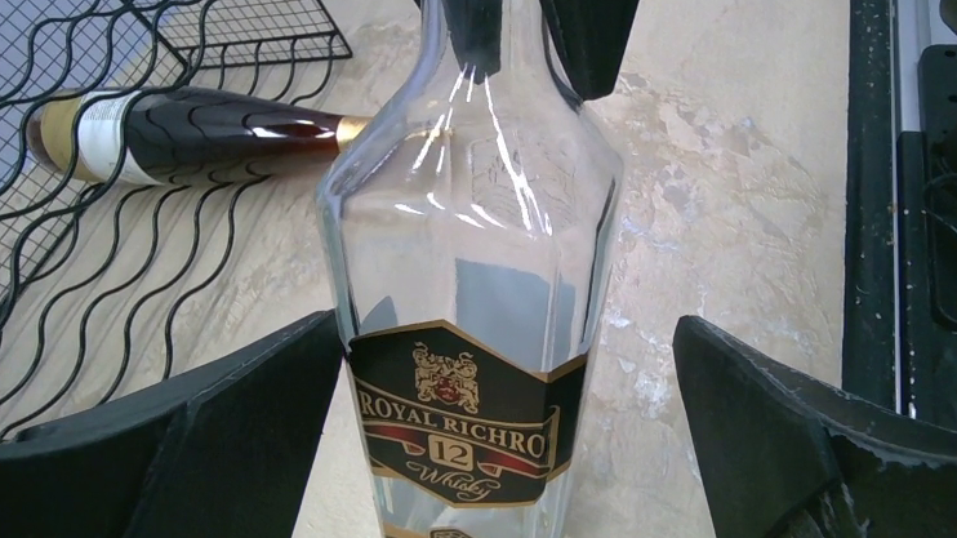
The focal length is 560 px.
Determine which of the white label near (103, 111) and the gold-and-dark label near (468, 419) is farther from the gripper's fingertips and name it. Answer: white label
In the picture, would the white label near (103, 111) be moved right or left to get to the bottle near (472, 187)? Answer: right
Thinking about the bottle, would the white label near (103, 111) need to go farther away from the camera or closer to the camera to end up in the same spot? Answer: closer
